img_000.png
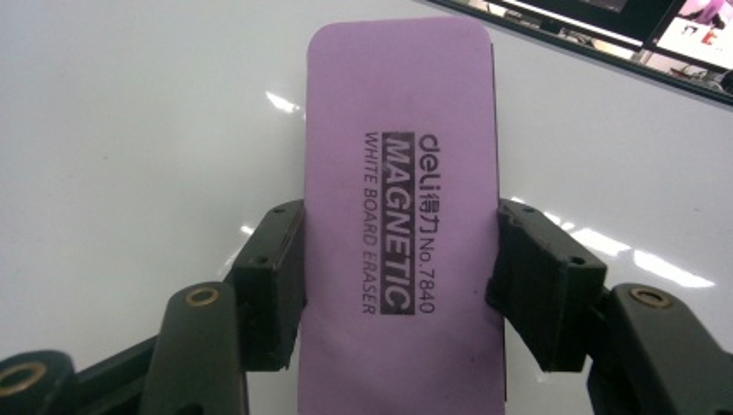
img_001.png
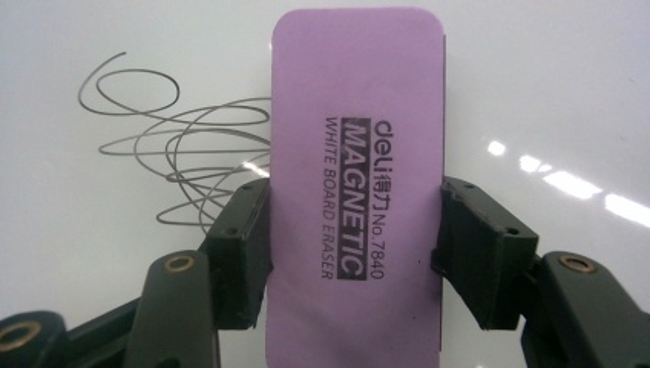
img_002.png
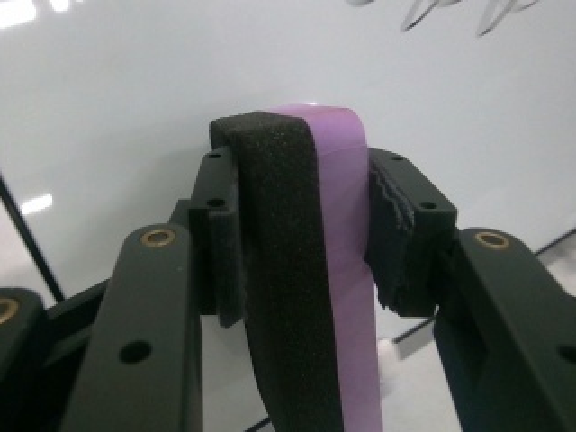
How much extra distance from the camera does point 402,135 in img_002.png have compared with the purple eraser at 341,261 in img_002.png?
7.2 cm
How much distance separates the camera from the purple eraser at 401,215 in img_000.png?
9.6 cm
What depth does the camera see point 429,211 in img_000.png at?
9.6 cm
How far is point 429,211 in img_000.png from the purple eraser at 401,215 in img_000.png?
0.7 cm
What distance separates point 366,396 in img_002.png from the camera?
12.4 cm
